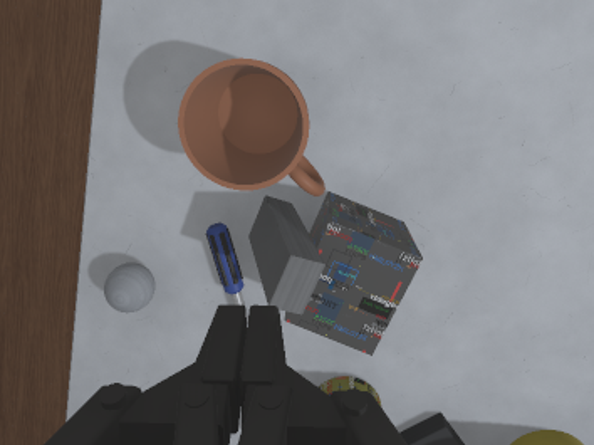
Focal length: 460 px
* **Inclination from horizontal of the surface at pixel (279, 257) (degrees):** 72
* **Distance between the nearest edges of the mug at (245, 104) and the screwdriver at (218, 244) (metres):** 0.060
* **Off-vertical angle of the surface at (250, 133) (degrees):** 90
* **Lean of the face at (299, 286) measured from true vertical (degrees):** 73
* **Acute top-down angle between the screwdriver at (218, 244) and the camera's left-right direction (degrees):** 76
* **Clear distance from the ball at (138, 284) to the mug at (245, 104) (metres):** 0.126
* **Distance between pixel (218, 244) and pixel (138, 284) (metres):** 0.076
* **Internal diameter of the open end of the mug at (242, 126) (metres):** 0.079
